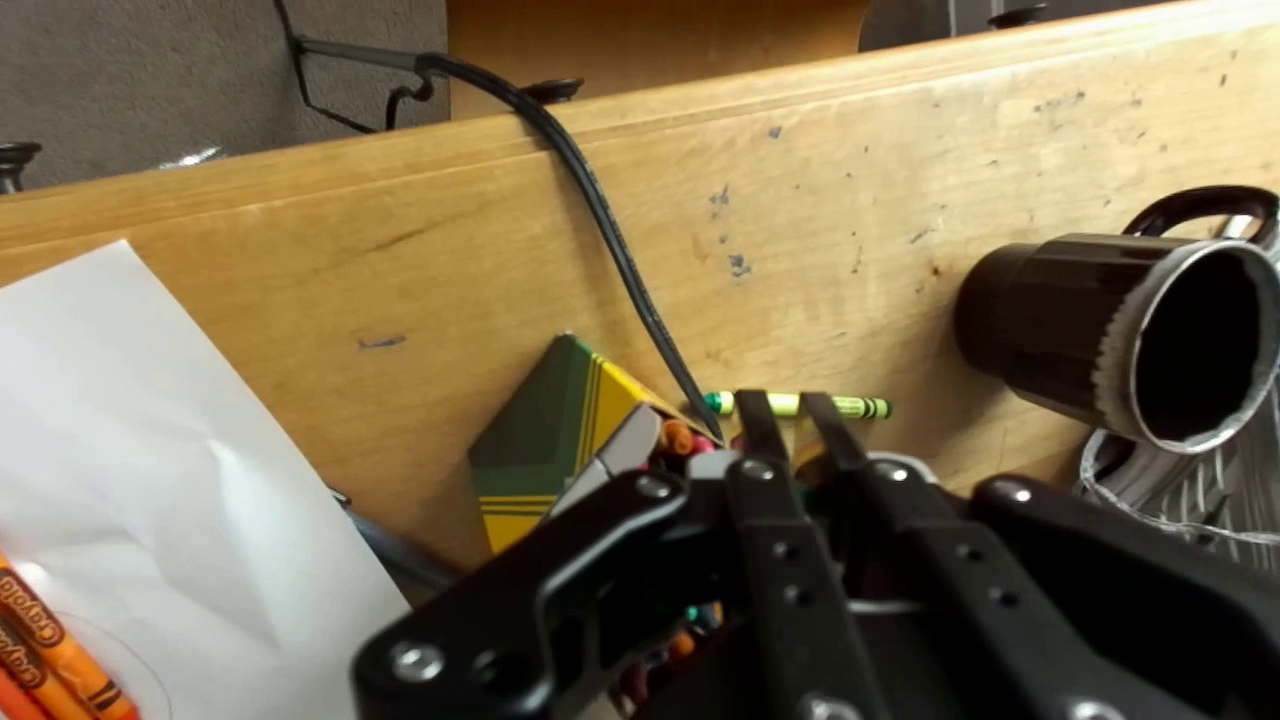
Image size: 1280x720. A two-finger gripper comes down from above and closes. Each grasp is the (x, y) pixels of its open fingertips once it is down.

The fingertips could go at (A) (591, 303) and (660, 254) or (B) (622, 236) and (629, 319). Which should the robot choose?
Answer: A

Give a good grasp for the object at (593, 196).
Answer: [[591, 300], [660, 256]]

